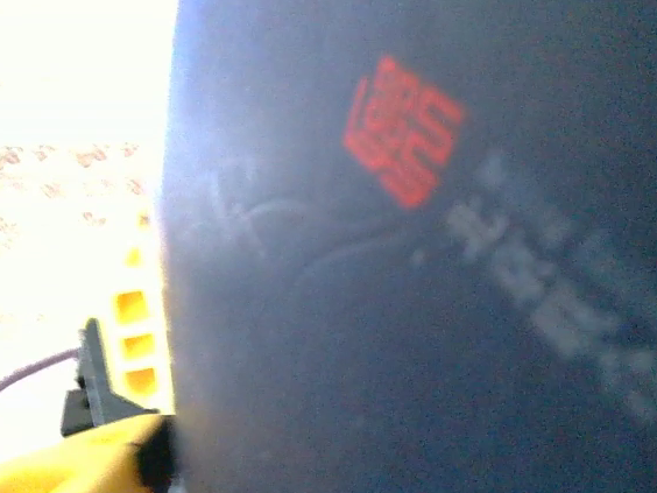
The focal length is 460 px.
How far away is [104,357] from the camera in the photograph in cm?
13.4

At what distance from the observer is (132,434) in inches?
3.09

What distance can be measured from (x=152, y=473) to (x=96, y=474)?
0.01m

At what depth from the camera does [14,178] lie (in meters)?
0.64

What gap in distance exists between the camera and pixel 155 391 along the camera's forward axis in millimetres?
138

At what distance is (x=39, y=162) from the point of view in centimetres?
65.3

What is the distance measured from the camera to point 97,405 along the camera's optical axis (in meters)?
0.13

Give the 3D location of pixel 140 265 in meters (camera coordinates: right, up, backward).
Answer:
(-0.054, -0.005, -0.129)

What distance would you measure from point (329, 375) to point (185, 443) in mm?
38

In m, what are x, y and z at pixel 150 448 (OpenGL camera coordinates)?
(-0.031, -0.035, -0.076)

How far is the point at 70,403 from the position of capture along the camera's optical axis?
168 mm

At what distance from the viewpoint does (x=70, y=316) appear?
68.3cm

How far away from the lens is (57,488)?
0.07 m

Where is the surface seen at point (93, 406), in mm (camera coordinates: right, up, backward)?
(-71, -48, -135)
